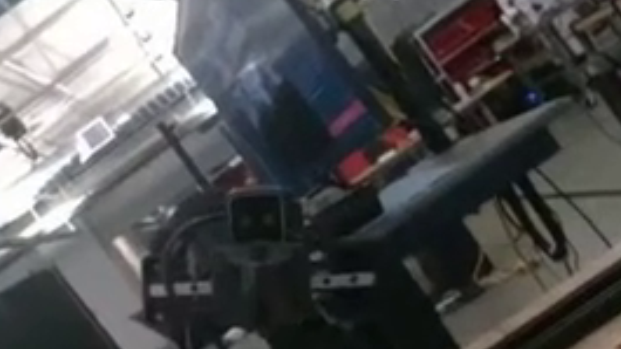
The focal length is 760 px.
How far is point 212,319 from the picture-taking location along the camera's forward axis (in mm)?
573

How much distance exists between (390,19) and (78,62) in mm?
1965

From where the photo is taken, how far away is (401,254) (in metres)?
1.163

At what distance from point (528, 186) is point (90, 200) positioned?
3587 millimetres

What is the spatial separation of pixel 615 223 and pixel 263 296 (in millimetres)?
3739

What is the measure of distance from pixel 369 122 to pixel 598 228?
124.87 inches

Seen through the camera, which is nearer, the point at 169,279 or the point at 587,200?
the point at 169,279

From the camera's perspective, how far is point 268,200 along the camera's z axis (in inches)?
24.14

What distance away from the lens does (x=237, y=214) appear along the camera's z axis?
1.993 ft

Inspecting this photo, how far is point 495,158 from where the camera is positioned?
121.3cm

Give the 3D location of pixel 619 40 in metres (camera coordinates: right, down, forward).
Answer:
(1.897, -0.812, 5.170)

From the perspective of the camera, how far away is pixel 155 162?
477.8cm

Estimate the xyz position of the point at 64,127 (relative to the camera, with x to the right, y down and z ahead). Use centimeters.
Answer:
(-151.5, -29.0, 457.5)

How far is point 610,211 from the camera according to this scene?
418.1 cm

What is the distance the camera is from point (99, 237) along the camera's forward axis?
4.710m

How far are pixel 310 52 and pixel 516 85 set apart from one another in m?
4.212

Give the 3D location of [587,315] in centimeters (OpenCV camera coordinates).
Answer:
(25.9, 13.6, 75.6)

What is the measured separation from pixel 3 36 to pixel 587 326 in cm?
431.4

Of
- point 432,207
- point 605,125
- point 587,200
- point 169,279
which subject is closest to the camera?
point 169,279

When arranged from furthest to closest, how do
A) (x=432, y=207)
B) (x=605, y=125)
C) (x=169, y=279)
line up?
(x=605, y=125) → (x=432, y=207) → (x=169, y=279)

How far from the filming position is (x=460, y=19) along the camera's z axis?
201.22 inches
